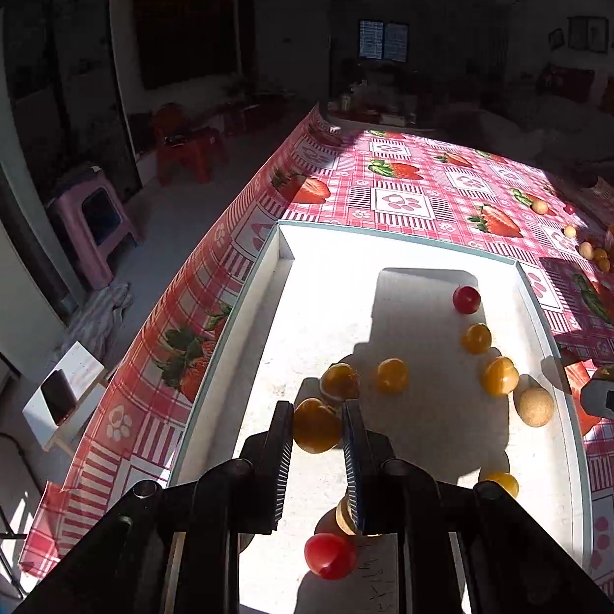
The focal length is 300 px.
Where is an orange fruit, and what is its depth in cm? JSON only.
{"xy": [316, 424], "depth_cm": 11.4}
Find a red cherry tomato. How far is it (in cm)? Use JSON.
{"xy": [329, 555], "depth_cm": 10.0}
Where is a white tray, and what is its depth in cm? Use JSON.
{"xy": [327, 293], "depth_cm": 22.2}
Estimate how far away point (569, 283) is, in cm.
25.2
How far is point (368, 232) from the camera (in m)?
0.225
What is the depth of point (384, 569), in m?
0.108
